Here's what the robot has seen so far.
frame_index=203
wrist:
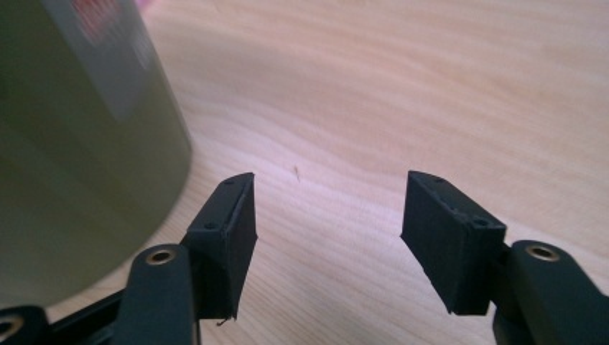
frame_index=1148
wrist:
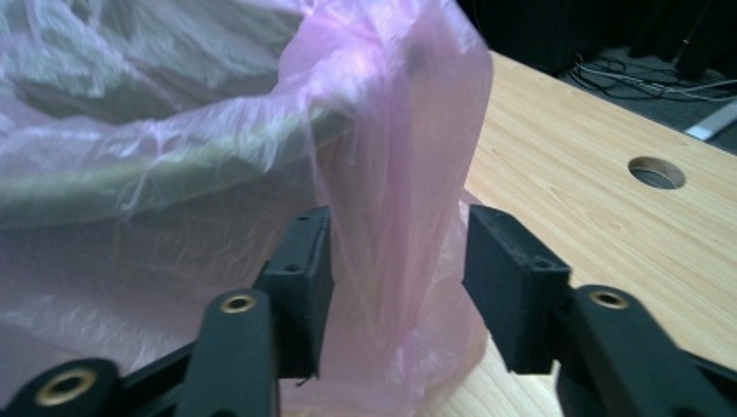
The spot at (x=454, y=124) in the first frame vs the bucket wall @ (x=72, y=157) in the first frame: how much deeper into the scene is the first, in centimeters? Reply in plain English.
Along the optical axis, the spot at (x=454, y=124) in the first frame is offset behind the bucket wall @ (x=72, y=157) in the first frame by 8.2 cm.

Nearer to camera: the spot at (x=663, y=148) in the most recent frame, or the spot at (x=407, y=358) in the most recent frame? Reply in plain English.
Comparing the spot at (x=663, y=148) in the most recent frame with the spot at (x=407, y=358) in the most recent frame, the nearer to the camera is the spot at (x=407, y=358) in the most recent frame.

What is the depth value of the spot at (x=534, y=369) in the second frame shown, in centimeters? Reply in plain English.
The depth of the spot at (x=534, y=369) in the second frame shown is 7.6 cm.

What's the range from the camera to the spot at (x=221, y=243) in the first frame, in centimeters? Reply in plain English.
From the lens, the spot at (x=221, y=243) in the first frame is about 6.9 cm away.

